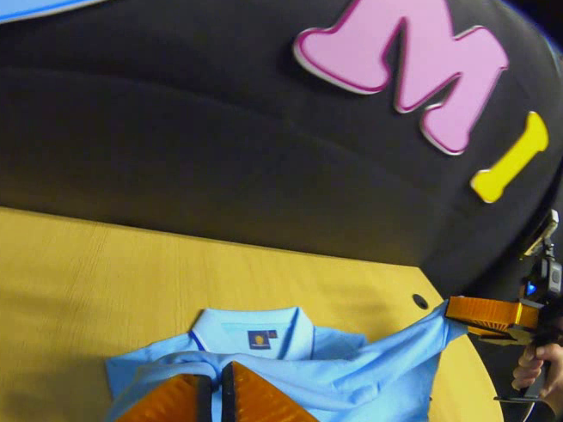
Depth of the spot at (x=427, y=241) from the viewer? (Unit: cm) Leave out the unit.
57.9

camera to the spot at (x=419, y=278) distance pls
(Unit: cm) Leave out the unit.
66.8

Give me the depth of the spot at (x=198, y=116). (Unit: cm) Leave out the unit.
24.9

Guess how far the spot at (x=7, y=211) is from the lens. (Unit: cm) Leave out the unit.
27.7

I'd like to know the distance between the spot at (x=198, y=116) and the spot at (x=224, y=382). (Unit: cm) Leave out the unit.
25.2

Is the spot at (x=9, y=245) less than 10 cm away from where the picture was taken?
nope

